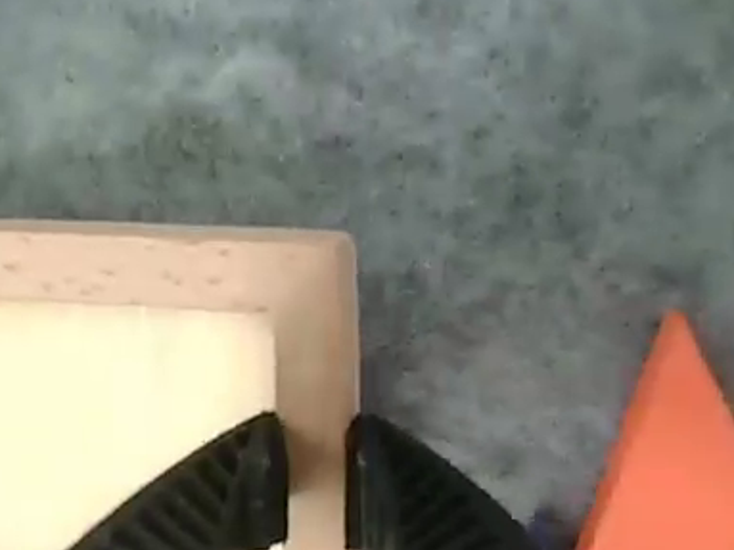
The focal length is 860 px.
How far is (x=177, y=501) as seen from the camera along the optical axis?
0.335ft

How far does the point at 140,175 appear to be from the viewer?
13.8cm

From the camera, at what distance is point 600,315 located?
134 millimetres

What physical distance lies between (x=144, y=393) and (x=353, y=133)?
0.05 metres

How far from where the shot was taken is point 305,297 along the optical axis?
120mm

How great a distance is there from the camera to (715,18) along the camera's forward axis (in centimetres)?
12.4

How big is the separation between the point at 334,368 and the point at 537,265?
36 mm

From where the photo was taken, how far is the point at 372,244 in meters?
0.14

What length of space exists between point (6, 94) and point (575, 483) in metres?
0.11

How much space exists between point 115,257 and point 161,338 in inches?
0.70

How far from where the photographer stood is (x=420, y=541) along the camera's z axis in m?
0.10

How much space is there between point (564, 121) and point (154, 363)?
0.240 ft

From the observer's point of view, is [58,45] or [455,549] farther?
[58,45]

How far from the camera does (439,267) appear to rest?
135 millimetres

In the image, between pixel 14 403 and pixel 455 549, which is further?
pixel 14 403

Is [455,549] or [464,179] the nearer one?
[455,549]

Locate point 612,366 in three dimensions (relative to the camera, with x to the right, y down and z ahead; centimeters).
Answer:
(3.9, 1.4, 13.5)

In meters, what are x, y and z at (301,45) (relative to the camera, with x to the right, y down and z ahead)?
(-0.010, -0.035, 0.132)

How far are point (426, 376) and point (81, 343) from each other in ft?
0.18

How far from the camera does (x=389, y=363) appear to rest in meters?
0.14

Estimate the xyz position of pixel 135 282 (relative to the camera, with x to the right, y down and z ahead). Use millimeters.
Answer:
(-33, 1, 124)
